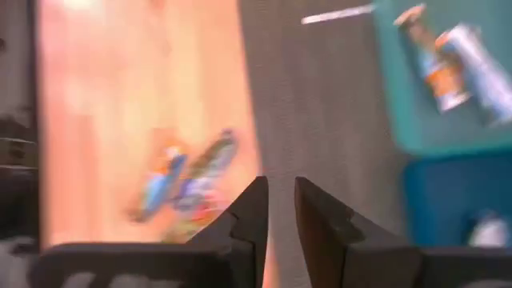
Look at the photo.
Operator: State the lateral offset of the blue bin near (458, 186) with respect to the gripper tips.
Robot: right 240mm
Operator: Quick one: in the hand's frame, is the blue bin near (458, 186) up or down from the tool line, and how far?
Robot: down 106mm
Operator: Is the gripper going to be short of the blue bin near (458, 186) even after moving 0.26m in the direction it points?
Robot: no
